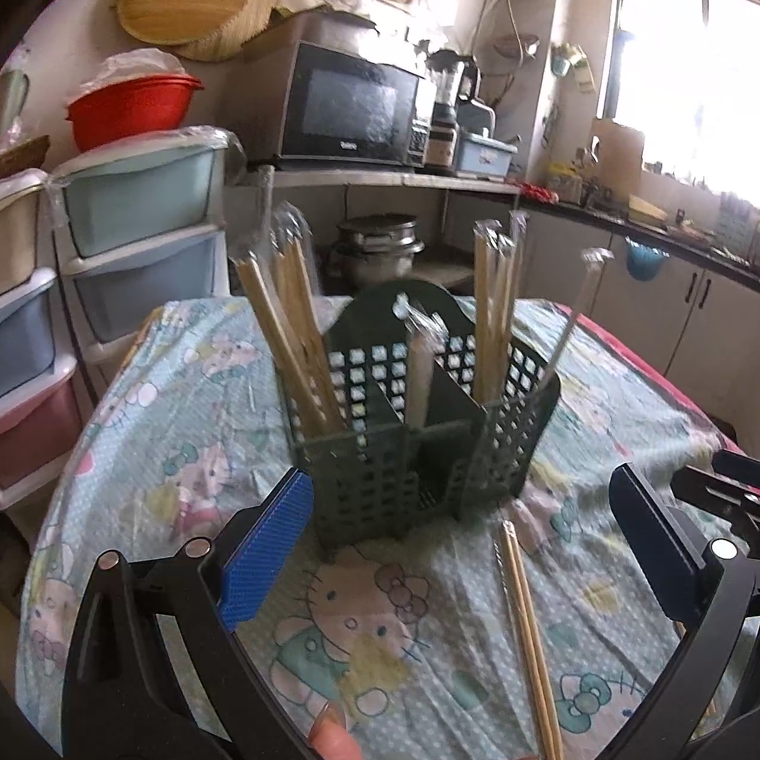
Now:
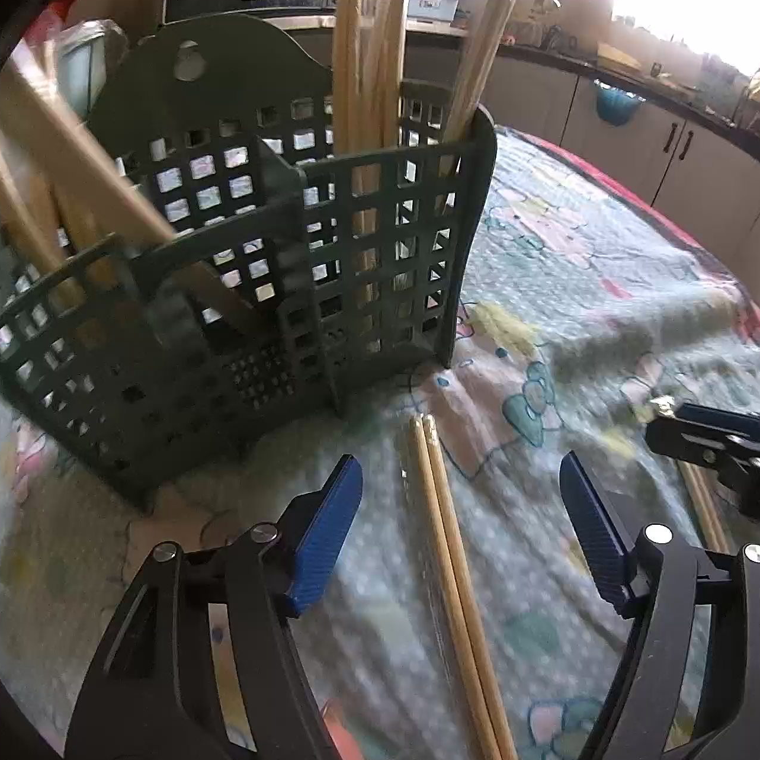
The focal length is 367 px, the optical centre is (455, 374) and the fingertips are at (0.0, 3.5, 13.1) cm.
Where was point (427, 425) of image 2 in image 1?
[509, 526]
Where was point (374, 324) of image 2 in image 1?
[486, 473]
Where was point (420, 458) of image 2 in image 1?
[506, 542]
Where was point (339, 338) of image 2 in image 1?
[471, 479]
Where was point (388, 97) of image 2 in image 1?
[503, 341]
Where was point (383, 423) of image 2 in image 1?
[485, 525]
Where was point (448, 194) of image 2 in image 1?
[534, 413]
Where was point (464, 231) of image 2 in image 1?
[538, 430]
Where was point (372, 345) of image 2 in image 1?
[484, 484]
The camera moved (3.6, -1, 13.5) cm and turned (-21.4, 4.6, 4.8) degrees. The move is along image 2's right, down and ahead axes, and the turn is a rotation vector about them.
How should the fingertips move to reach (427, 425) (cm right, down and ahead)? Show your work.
In image 1: (509, 526)
Lens distortion: too large to triangulate
Depth by eye ≈ 15.1 cm
Right of the camera = (x - centre x) × depth / focal length = (427 - 455) × 15.1 / 367 = -1.2 cm
Down from the camera = (y - centre y) × depth / focal length = (425 - 374) × 15.1 / 367 = 2.1 cm
Offset = (right, down, depth) - fingertips = (-1.2, 2.1, 15.1) - (0.0, 3.5, 13.1) = (-1.2, -1.4, 2.0) cm
Between the fingers? no
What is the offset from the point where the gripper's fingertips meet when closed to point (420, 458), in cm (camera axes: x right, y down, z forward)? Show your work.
In image 1: (506, 542)
Lens distortion: too large to triangulate
Depth by eye ≈ 14.1 cm
Right of the camera = (x - centre x) × depth / focal length = (420 - 455) × 14.1 / 367 = -1.3 cm
Down from the camera = (y - centre y) × depth / focal length = (458 - 374) × 14.1 / 367 = 3.2 cm
Offset = (right, down, depth) - fingertips = (-1.3, 3.2, 14.1) - (0.0, 3.5, 13.1) = (-1.3, -0.3, 1.0) cm
Between the fingers? maybe
